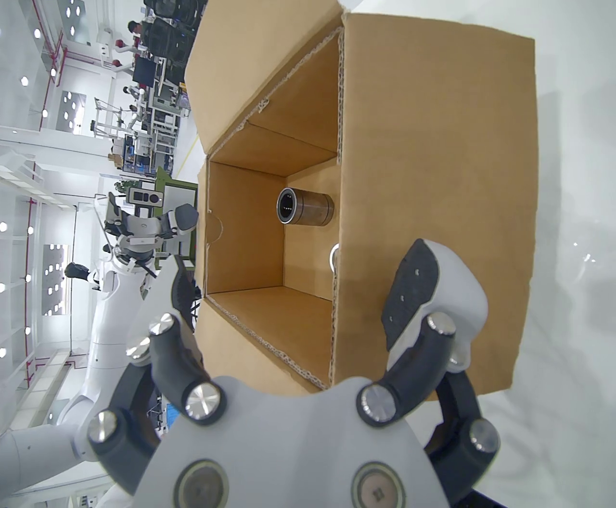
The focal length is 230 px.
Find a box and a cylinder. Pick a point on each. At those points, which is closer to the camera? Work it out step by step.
Box: pixel (411, 120), depth ≈ 12.4 cm
Cylinder: pixel (300, 207), depth ≈ 31.3 cm
Comparison: 12.4 < 31.3
Answer: box
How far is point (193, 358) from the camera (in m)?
0.074
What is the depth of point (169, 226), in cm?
42.2
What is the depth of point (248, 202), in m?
0.416
